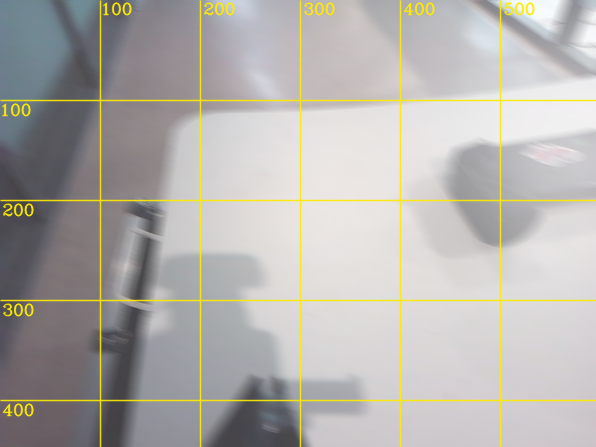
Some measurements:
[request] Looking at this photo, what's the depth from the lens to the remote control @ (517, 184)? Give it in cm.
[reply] 37 cm
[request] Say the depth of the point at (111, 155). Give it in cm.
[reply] 175 cm
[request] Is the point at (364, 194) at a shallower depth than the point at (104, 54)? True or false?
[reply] true
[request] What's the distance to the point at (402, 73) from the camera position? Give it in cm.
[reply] 212 cm
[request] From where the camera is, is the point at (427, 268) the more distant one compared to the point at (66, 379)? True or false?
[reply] false
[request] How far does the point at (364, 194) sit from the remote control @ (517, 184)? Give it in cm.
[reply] 14 cm
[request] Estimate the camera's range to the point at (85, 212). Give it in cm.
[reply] 151 cm
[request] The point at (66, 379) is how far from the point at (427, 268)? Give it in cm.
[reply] 106 cm
